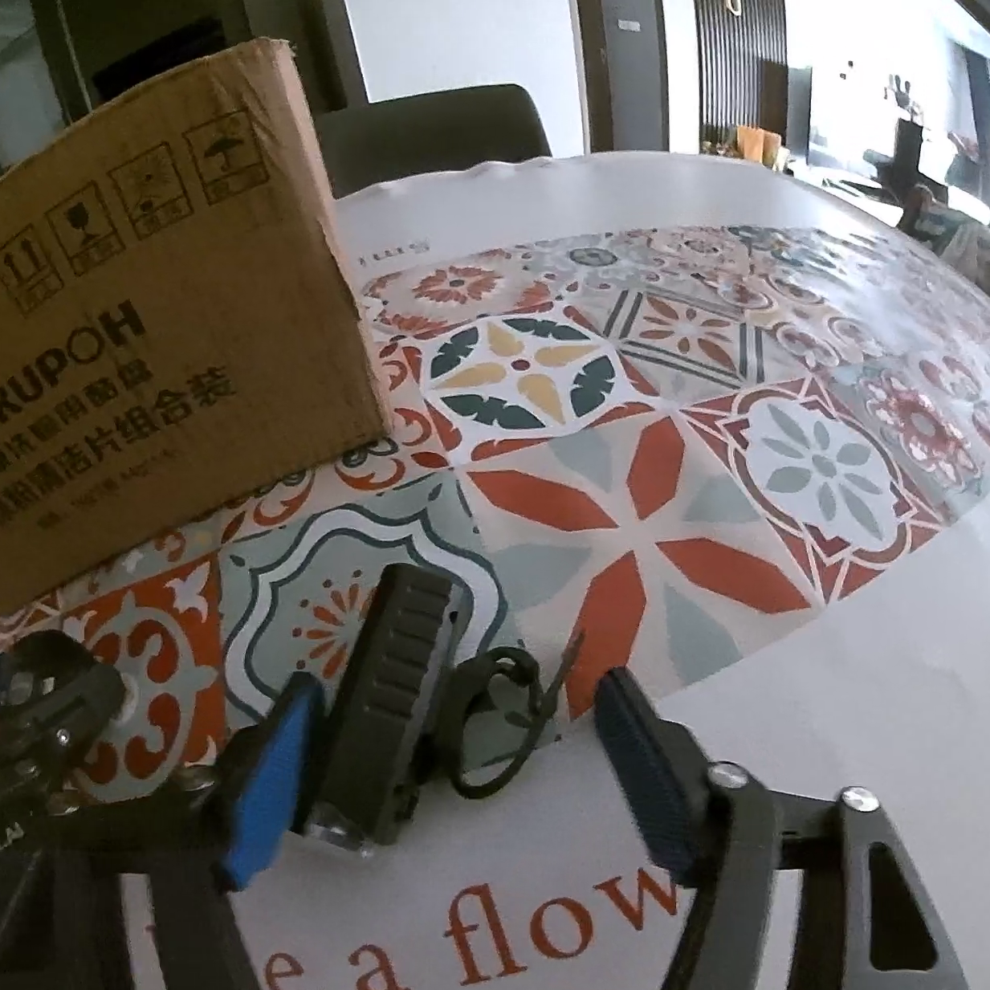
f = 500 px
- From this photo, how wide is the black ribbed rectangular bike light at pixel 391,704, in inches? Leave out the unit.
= 0.9
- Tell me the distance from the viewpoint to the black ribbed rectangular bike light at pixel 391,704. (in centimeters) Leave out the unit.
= 10.3
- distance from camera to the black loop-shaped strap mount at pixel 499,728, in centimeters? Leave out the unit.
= 12.2
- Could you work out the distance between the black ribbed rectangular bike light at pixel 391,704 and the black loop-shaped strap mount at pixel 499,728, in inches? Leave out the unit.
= 1.3
